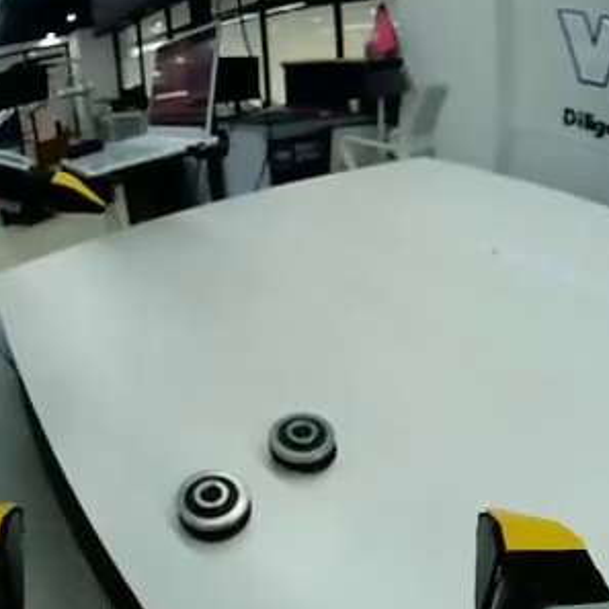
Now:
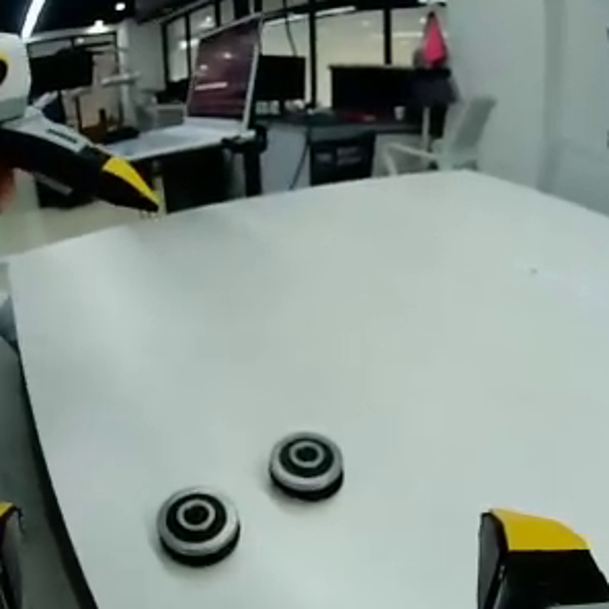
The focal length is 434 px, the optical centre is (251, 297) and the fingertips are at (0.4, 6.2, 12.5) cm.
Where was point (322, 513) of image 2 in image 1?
[320, 484]
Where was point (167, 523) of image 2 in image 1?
[185, 503]
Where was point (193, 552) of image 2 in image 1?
[211, 528]
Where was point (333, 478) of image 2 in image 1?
[327, 451]
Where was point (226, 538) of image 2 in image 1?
[240, 513]
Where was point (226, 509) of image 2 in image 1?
[237, 487]
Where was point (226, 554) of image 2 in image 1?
[240, 528]
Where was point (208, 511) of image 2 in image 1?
[221, 490]
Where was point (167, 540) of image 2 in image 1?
[186, 518]
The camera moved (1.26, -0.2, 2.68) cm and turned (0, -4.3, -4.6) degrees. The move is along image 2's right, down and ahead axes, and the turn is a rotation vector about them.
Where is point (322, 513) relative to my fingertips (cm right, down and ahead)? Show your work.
In image 1: (320, 484)
Lens distortion: too large to triangulate
Depth by eye ≈ 21.8 cm
Right of the camera ≈ 3.9 cm
Down from the camera ≈ 12.0 cm
From the fingertips = (right, down, depth) − fingertips = (3.9, 12.0, 21.8) − (0.4, 6.2, 12.5) = (3.5, 5.8, 9.3) cm
Would closing now pinch that exact spot? no
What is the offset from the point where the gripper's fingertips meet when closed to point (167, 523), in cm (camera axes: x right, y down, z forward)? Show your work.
In image 1: (185, 503)
Lens distortion: significant, but it mostly cancels in the depth
Corrected for the turn = (185, 503) rotated by (0, 4.3, 4.6) degrees = (202, 496)
Shift in x = 202 − 167 = 35 px
Pixels from centre = 202 − 251 = -49 px
Depth = (focal length × move right − pixels from centre × move ahead) ÷ shift = (434 × 1.26 − (-49) × 2.68) ÷ 35 = (546.84 − (-131.32)) ÷ 35 = 678.16 ÷ 35 = 19.4 cm
Right of the camera ≈ -4.2 cm
Down from the camera ≈ 11.3 cm
From the fingertips = (right, down, depth) − fingertips = (-4.2, 11.3, 19.4) − (0.4, 6.2, 12.5) = (-4.6, 5.1, 6.9) cm
Would closing now pinch that exact spot? no
